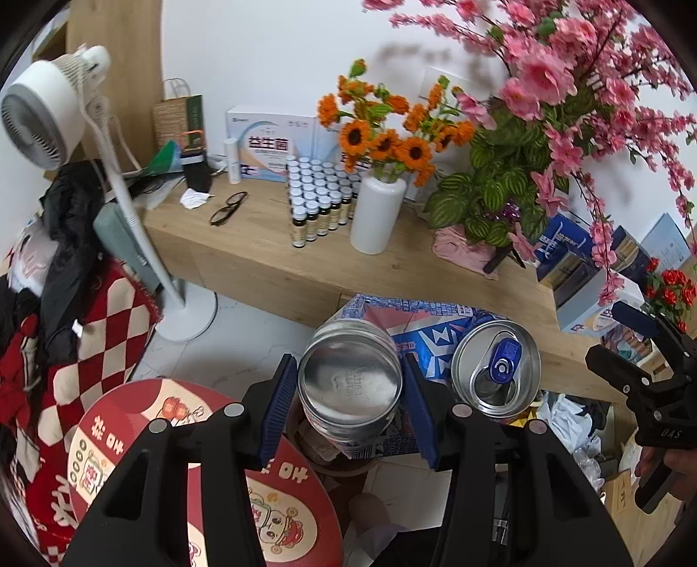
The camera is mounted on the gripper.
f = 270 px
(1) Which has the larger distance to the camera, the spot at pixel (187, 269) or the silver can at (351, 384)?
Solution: The spot at pixel (187, 269)
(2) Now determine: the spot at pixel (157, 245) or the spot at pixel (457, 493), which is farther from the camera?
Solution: The spot at pixel (157, 245)
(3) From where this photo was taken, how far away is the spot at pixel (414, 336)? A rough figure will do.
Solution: 13 cm
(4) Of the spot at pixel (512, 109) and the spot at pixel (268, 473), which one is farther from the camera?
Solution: The spot at pixel (268, 473)
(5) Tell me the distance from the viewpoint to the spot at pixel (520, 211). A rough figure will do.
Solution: 50 cm
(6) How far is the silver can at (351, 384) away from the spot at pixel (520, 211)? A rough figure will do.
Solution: 60 cm
